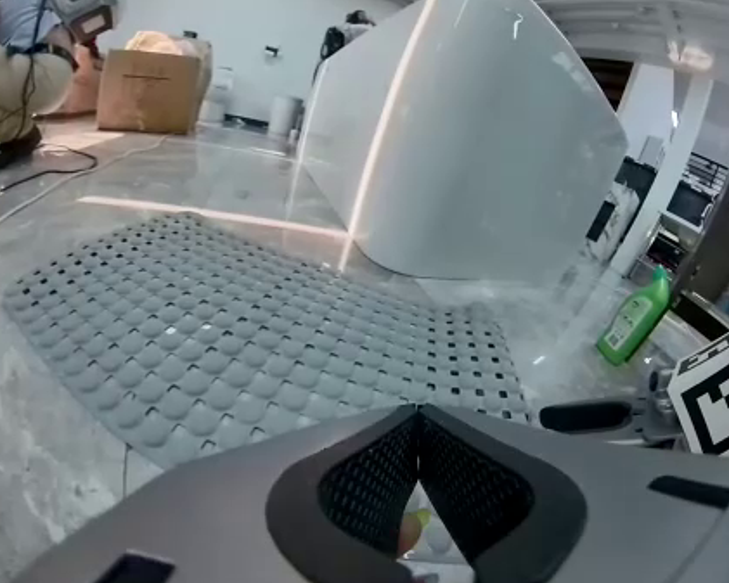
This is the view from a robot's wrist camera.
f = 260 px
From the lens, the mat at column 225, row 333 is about 0.274 m away.
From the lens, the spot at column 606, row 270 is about 1.664 m away.
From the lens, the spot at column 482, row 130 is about 0.368 m away.
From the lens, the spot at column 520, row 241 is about 0.567 m away.
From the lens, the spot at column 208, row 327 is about 0.272 m away.
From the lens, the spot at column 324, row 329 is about 0.323 m away.
